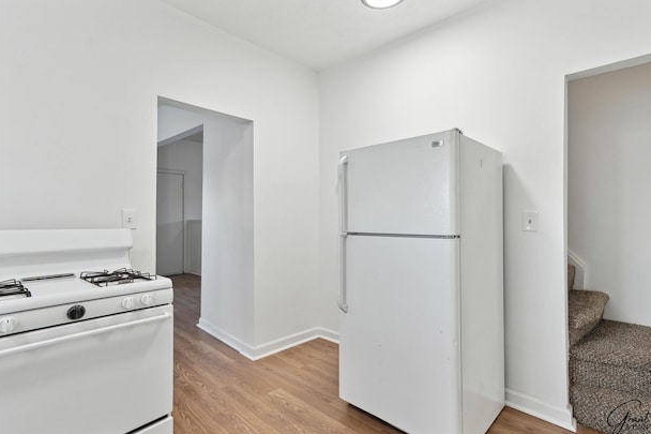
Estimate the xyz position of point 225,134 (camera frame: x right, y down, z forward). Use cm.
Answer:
(-94, -77, 306)

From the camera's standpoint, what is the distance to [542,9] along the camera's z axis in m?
1.93

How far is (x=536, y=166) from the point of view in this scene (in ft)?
6.37

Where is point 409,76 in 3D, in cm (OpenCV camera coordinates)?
(65, -109, 255)

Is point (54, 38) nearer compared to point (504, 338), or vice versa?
point (54, 38)

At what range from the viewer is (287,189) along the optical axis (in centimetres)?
294

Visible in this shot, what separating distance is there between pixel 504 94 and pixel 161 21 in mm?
2272

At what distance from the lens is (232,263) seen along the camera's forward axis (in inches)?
116

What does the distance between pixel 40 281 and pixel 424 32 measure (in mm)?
2811

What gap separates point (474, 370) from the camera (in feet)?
5.51

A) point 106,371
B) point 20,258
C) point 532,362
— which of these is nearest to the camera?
point 106,371

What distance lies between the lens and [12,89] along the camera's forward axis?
63.3 inches

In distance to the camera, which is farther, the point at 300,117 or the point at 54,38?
the point at 300,117

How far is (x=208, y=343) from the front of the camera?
2.96 m

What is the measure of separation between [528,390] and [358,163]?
1694 mm

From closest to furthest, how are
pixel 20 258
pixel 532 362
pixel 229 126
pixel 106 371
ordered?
pixel 106 371
pixel 20 258
pixel 532 362
pixel 229 126

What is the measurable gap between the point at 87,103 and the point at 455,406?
2.50 m

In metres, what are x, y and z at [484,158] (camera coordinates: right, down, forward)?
(0.88, -0.33, 1.82)

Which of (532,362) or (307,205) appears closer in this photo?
(532,362)

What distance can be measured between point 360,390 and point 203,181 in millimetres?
2548

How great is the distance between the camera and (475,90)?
2199mm

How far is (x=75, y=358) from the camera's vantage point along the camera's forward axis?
4.01ft

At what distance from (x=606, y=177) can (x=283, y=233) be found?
8.49 feet
